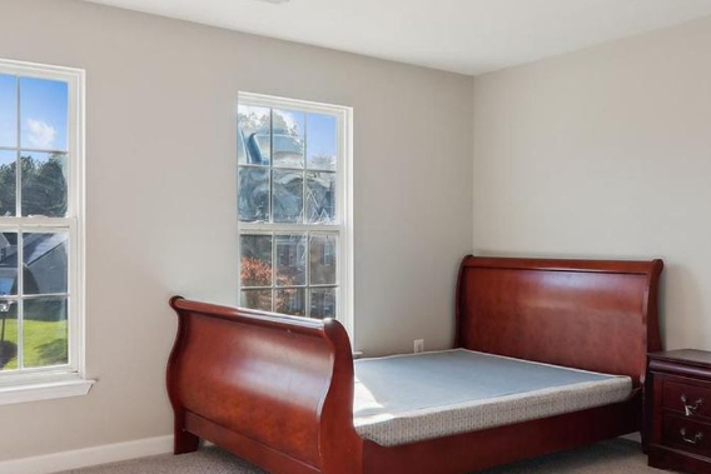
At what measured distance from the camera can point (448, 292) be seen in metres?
5.55

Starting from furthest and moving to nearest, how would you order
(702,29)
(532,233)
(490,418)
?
(532,233), (702,29), (490,418)

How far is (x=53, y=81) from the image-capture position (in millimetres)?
4059

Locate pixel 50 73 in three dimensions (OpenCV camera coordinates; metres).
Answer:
(-1.57, -0.85, 4.01)

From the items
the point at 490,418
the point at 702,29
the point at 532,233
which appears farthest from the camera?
the point at 532,233

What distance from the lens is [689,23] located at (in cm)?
423

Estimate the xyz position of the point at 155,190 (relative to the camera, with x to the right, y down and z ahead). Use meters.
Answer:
(-1.10, -0.26, 4.27)

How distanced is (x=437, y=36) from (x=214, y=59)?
134cm

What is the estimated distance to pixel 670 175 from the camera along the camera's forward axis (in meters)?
4.34

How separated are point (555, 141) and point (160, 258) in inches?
104

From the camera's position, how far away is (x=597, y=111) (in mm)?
4766

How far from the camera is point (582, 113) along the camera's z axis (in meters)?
4.86

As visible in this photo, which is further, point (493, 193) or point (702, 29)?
point (493, 193)

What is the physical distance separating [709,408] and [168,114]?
3.25 m

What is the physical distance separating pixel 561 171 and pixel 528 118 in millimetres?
501

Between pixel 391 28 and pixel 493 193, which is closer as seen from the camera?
pixel 391 28

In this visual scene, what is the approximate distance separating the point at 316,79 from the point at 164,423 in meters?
2.28

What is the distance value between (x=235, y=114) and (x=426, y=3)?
131cm

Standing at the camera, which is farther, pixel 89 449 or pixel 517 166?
pixel 517 166

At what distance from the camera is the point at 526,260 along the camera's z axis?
199 inches

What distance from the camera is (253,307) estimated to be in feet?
15.4

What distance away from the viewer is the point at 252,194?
4.70 m

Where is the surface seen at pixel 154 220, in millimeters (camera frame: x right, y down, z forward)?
(-1101, -91, 4259)
